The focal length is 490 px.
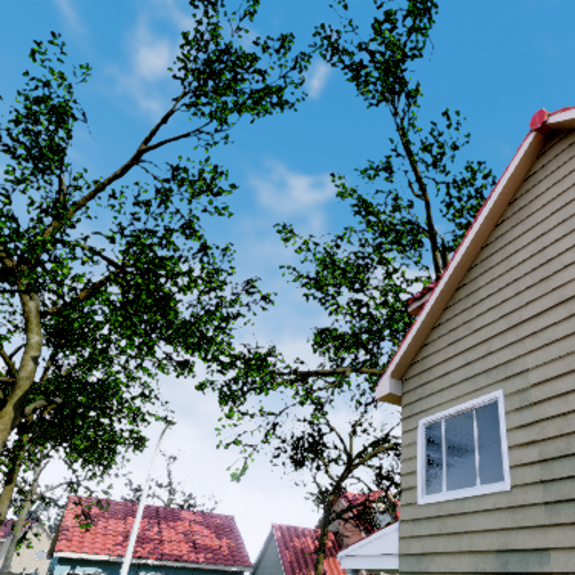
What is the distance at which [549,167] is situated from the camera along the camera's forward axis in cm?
723

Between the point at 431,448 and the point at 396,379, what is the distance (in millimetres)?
1702

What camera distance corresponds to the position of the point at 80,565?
26.8 meters

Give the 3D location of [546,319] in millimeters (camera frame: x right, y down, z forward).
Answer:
(3575, 447, 6274)

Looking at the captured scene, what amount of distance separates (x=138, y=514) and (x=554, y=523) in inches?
790

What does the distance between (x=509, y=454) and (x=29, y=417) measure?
24.4 m

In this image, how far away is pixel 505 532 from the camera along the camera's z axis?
5.74 metres

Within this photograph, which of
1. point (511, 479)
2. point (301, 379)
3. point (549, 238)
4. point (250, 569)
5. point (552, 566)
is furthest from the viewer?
point (250, 569)

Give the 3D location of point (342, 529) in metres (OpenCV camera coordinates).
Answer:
(4.20, 18.11, 35.27)

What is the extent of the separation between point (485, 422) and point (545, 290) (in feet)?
6.91

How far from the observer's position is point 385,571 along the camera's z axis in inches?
337

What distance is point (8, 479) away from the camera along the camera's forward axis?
23998 mm

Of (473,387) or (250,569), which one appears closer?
(473,387)

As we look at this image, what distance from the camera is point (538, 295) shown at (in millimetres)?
6538

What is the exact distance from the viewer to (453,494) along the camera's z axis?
22.4 feet

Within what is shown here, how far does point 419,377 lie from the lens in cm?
862

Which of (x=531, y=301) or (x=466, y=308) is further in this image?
(x=466, y=308)

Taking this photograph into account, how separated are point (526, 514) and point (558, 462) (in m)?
0.79

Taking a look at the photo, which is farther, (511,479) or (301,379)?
(301,379)

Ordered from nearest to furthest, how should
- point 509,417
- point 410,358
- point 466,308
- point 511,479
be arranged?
point 511,479 → point 509,417 → point 466,308 → point 410,358

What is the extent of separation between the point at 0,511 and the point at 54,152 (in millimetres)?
17519

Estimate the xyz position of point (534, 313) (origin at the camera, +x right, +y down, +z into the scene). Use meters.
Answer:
(3.51, 0.38, 6.50)

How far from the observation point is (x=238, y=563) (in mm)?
28982
